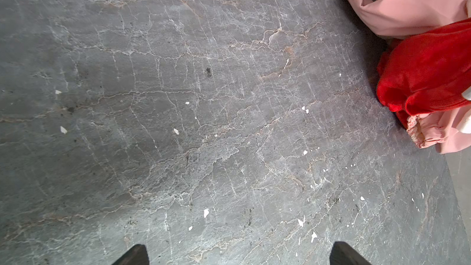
If each half of the frame held a separate inventory, which half's inventory, right or left, would be missing the red fabric seen at (438, 62)?
left
Quick one, camera's view: which side of the small white tag seen at (467, 93) is closer to the gripper, left or right?
left
